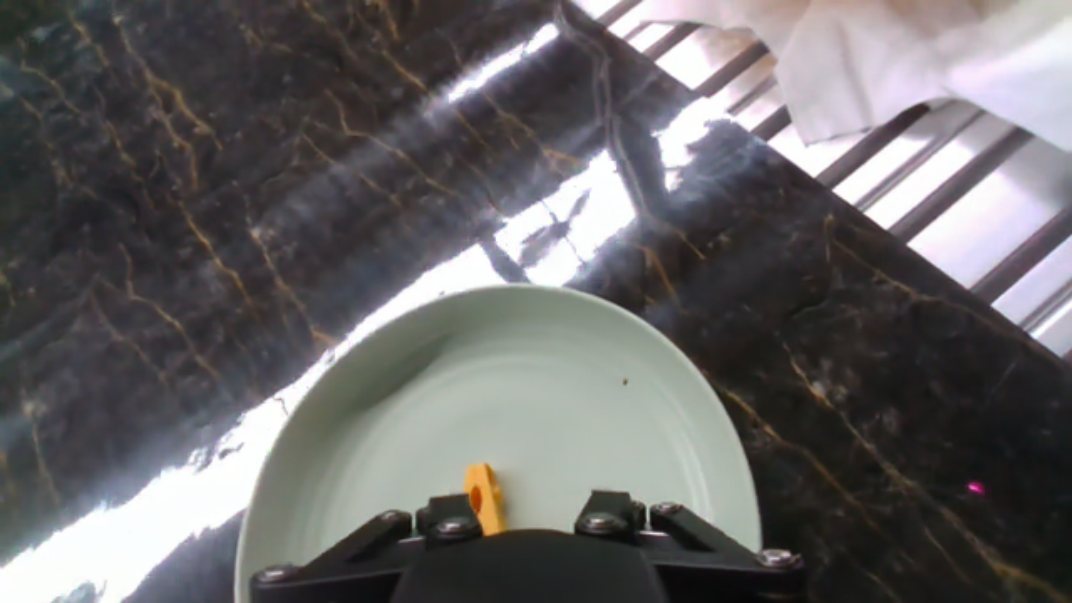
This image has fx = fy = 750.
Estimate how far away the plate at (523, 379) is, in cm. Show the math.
True span ~ 18.3 cm
Edges: (269, 455), (724, 408)
Apparent span = sqrt((724 - 269)**2 + (455 - 408)**2) = 457 px
Depth = focal length * true span / apparent span = 750 * 18.3 / 457 = 30.0 cm
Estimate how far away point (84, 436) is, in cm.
37.9
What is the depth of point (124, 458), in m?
0.366
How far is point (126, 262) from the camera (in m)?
0.428
